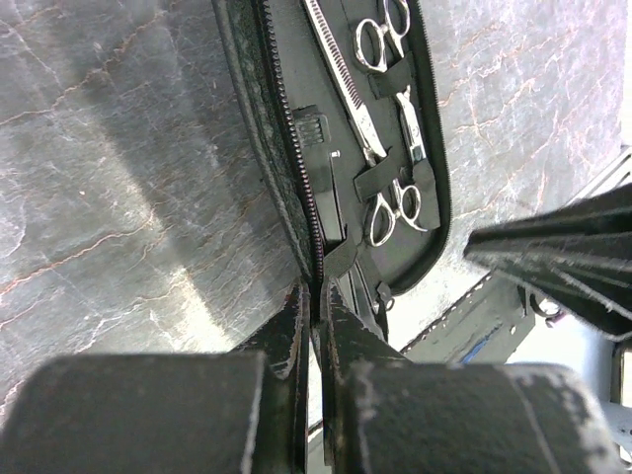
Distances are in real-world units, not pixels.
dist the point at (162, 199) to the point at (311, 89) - 92 millimetres
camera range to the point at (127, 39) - 149 millimetres
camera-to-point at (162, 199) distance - 166 millimetres
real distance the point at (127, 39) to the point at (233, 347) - 145 millimetres
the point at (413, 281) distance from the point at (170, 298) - 163 millimetres
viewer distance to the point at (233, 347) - 199 millimetres
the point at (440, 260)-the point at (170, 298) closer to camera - The point at (170, 298)
